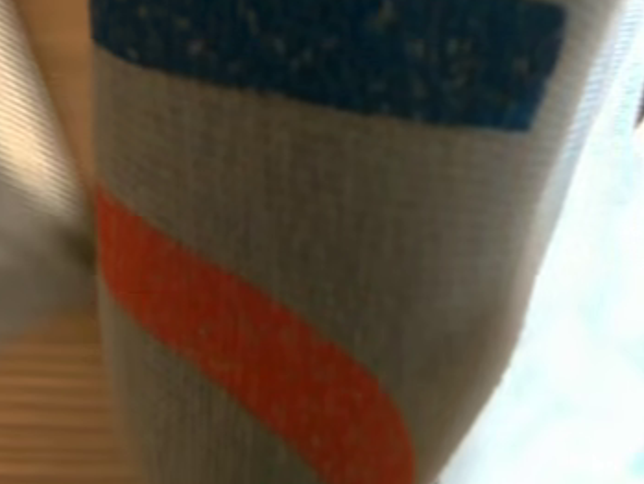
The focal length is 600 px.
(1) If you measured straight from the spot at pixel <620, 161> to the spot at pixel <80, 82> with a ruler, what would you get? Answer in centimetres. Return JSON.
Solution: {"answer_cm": 20.0}
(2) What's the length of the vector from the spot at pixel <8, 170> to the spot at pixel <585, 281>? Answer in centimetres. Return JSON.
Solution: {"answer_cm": 21.5}
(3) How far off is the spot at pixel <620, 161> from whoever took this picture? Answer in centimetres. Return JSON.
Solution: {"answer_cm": 22.3}
